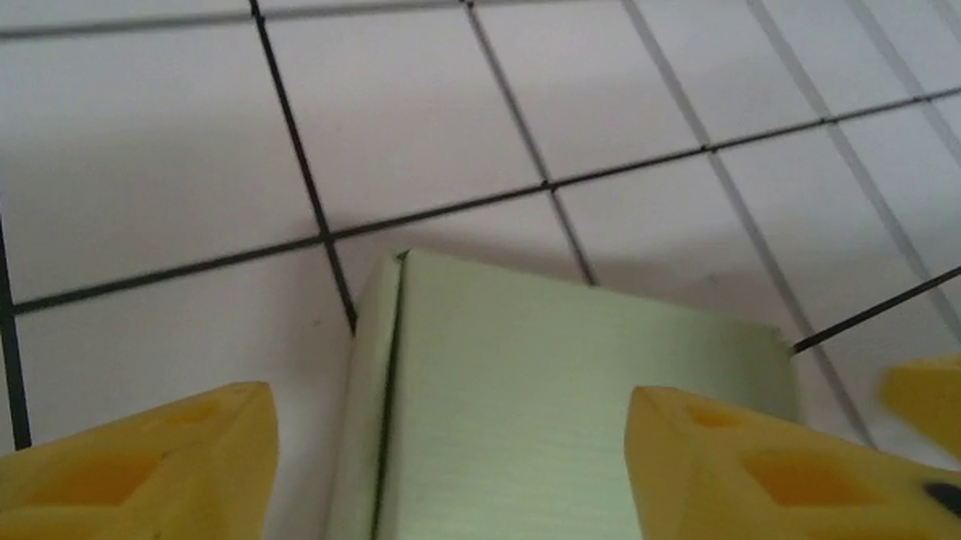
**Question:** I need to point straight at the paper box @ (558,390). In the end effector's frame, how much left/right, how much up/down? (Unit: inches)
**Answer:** Right by 1.3 in, down by 2.5 in.

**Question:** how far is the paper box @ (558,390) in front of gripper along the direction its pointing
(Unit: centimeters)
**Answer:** 7.1 cm.

